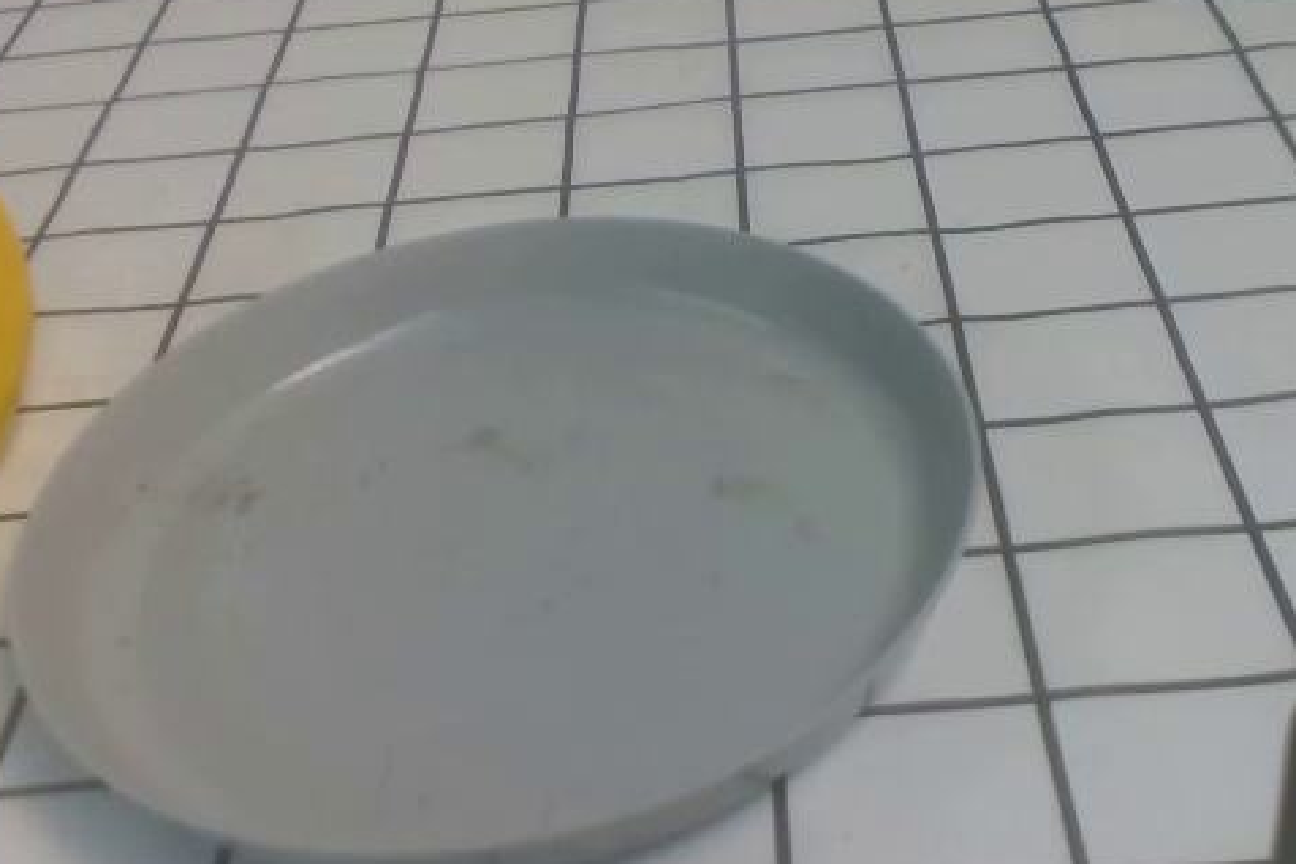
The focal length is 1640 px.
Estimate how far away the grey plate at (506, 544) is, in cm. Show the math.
Real size: about 18.3 cm
Edge pixels: (13, 649), (972, 458)
Size in the image = sqrt((972 - 13)^2 + (649 - 458)^2) = 978 px
Depth = focal length * real size / size in the image = 1640 * 18.3 / 978 = 30.7 cm
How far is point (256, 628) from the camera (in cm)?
32.3
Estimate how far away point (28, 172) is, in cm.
48.3
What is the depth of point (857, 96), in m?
0.470
